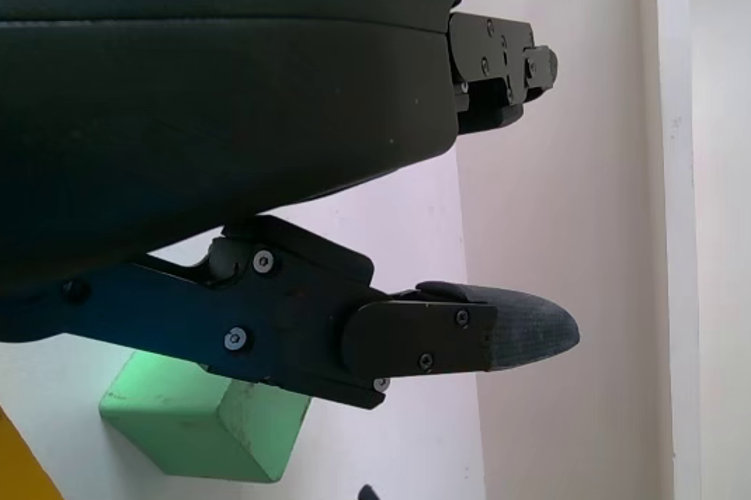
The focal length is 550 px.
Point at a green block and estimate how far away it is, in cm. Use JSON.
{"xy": [200, 417], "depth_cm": 15.5}
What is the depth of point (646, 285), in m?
0.54
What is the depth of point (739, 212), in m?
0.57
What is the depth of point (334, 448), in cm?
32.5
